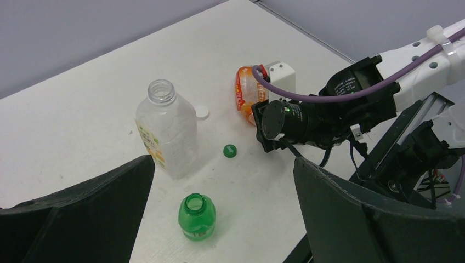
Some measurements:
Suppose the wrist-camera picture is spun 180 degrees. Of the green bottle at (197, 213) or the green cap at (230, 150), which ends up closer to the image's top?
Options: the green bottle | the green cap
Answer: the green bottle
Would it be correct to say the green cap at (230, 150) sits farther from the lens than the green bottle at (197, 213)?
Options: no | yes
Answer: yes
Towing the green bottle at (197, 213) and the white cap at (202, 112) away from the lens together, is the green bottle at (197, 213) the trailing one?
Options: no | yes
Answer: yes
